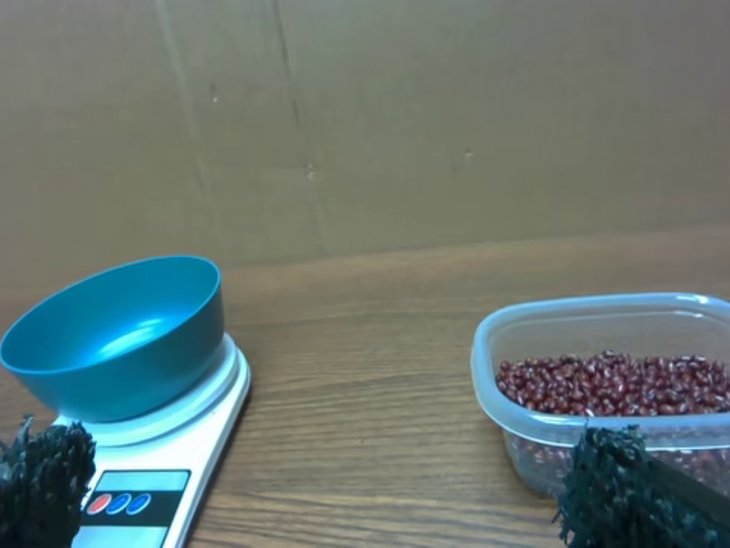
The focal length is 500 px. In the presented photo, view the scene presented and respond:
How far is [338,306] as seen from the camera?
529 millimetres

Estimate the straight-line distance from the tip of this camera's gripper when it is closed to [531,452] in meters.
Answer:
0.21

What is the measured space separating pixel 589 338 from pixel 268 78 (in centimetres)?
43.9

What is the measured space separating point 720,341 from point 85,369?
38.7cm

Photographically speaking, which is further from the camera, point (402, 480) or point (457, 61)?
point (457, 61)

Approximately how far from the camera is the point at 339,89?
56.1 cm

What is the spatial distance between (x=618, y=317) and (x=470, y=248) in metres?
0.28

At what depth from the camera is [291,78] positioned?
0.56 m

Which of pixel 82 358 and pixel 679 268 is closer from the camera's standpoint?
pixel 82 358

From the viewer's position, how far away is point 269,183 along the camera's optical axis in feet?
2.03

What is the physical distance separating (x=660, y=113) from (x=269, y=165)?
436 mm

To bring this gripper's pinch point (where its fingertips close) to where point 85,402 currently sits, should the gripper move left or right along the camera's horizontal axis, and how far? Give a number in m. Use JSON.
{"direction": "left", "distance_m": 0.179}

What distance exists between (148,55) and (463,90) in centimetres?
37.0

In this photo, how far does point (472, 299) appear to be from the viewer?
50.1 centimetres

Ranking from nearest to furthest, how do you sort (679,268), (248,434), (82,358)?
(248,434) → (82,358) → (679,268)

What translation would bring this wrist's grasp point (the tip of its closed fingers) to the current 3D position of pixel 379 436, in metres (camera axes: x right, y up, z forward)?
(0.016, -0.080, 0.256)

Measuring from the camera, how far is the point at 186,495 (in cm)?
30.2

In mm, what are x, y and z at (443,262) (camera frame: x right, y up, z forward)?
(91, 14, 586)

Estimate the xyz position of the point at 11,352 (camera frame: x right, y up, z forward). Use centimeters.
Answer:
(-26.0, -5.8, 34.6)

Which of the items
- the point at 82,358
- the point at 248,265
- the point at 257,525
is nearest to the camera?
the point at 257,525

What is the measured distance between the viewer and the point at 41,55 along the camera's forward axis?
581 mm

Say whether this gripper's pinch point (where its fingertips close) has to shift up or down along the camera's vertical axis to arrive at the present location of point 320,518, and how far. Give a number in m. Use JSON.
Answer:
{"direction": "down", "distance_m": 0.113}

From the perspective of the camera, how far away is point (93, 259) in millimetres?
703

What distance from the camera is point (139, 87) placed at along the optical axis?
1.922 feet

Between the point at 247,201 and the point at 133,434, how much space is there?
36.4 cm

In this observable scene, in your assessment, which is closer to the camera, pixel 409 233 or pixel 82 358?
pixel 82 358

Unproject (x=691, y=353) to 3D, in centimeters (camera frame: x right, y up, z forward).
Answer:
(20.5, -5.0, 32.2)
